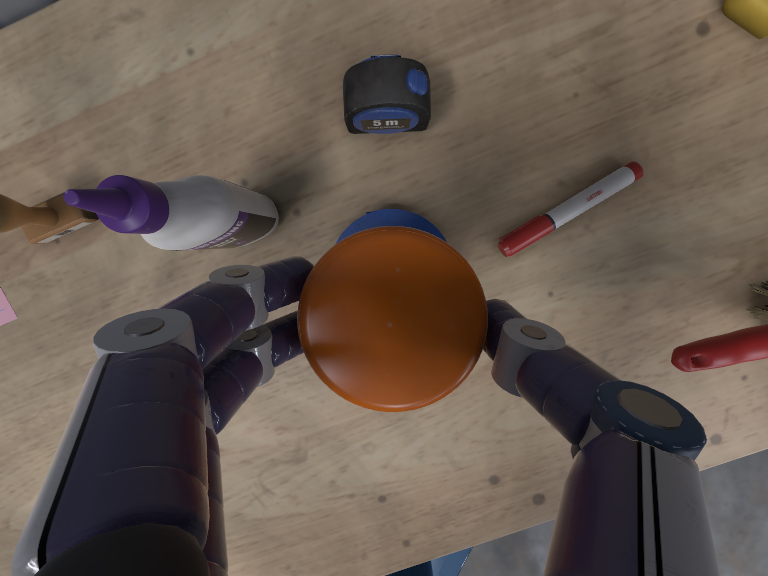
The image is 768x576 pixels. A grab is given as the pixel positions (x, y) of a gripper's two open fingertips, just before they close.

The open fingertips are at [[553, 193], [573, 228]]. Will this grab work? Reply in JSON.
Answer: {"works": true}

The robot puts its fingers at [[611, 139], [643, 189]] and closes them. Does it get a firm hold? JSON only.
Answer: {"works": false, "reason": "off_balance"}

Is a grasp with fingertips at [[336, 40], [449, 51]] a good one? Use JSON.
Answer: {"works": false, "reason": "misses"}

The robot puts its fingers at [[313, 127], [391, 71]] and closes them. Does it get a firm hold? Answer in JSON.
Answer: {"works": false, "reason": "finger_hits_object"}

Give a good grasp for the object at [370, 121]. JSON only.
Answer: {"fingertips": [[332, 95], [442, 106]]}

